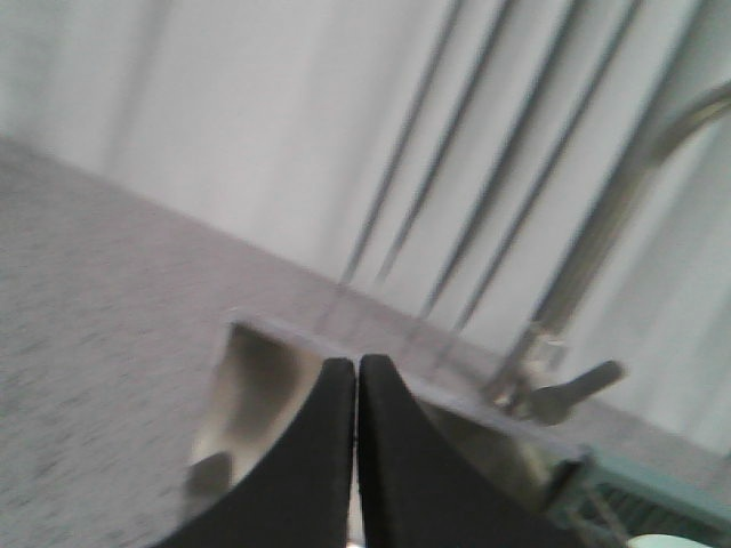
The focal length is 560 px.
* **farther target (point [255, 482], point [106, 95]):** point [106, 95]
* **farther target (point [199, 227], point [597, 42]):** point [199, 227]
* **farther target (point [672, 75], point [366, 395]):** point [672, 75]
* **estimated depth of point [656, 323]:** 63.7 centimetres
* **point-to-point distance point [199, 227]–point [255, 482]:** 60.2 centimetres
